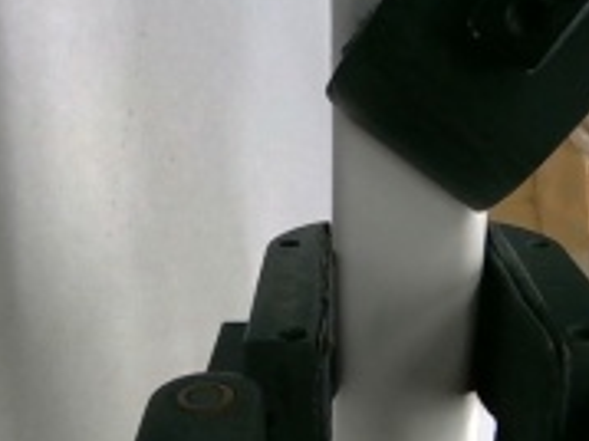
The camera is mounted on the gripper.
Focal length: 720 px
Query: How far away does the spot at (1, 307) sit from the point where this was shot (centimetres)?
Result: 12.0 cm
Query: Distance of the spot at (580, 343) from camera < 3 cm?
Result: no
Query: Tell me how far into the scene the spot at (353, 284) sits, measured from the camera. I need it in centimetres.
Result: 8.5 cm
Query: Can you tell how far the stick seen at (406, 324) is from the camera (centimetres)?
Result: 8.4 cm
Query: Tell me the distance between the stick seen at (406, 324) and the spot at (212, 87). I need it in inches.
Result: 4.5 in
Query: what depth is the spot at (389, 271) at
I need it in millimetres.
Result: 82 mm
